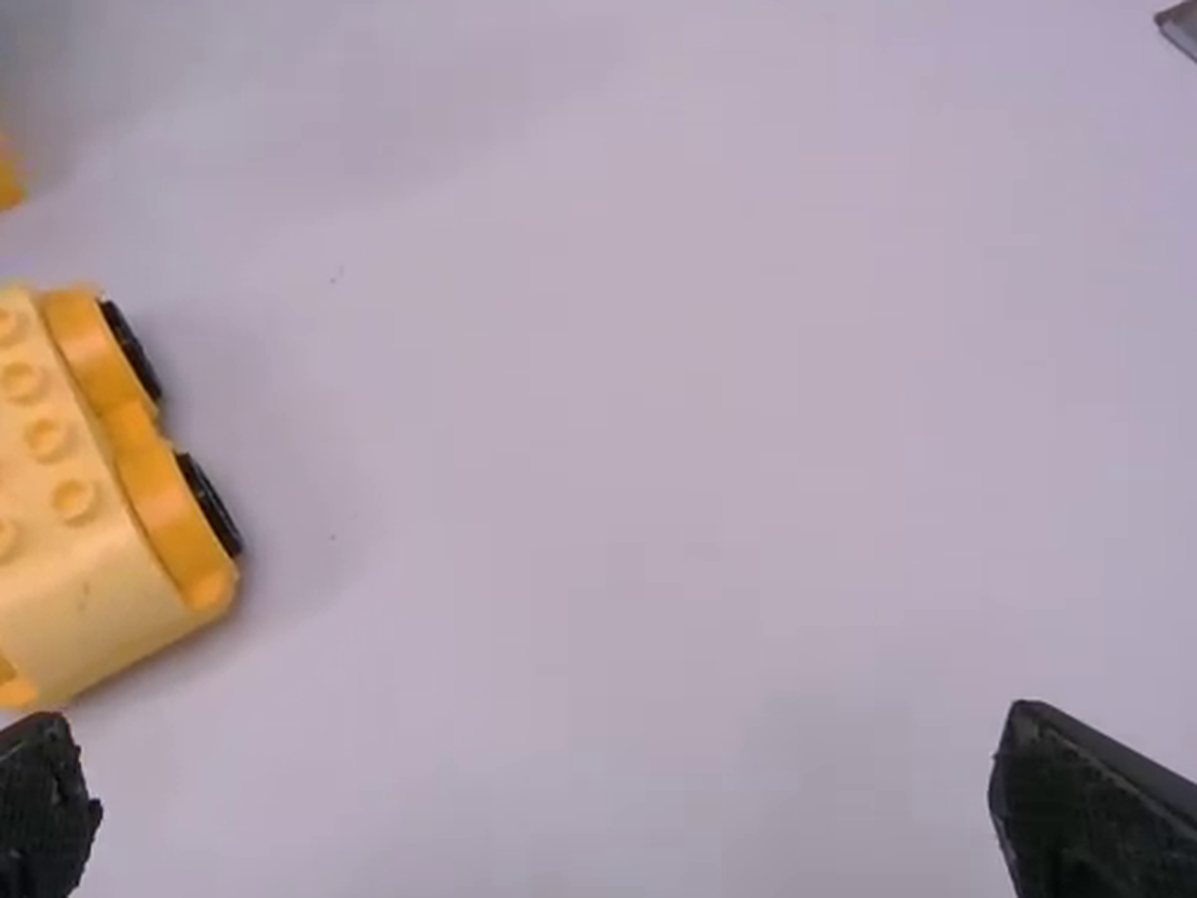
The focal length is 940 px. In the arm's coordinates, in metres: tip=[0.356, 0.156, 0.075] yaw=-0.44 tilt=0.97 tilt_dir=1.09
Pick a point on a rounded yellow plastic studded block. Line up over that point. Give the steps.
Rounded yellow plastic studded block: at (87, 545)
Where the gripper would land: (513, 858)
Offset right in the image ≈ -0.084 m
Offset up in the image ≈ 0.051 m
Image right, in the arm's axes = (cos(yaw), sin(yaw)) = (cos(-0.44), sin(-0.44)) = (0.905, -0.426)
Image up, in the arm's axes = (-sin(yaw), cos(yaw)) = (0.426, 0.905)
Move = offset right × image right + offset up × image up = -0.084 × (0.905, -0.426) + 0.051 × (0.426, 0.905) = (-0.054, 0.082) m
Goal = tip + move = (0.356, 0.156) + (-0.054, 0.082) = (0.302, 0.238) m
Length of the move = √((-0.054)² + 0.082²) = 0.098 m
Lined up before moving (within 0.02 m)? 0.098 ≥ 0.02, so no
